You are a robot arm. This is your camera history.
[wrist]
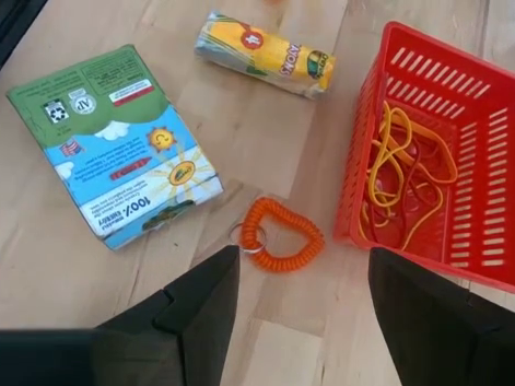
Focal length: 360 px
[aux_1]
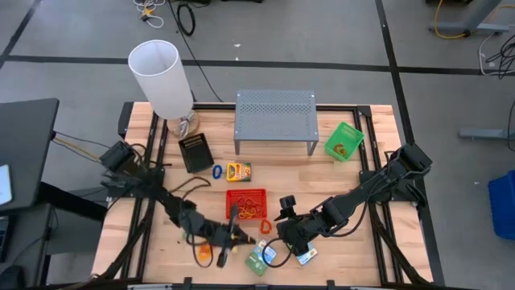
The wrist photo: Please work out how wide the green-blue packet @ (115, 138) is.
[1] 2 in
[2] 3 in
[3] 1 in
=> 2
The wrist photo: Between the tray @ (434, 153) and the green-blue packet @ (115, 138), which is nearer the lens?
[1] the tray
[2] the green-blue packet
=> 2
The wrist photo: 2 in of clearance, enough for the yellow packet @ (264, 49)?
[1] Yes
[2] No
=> 1
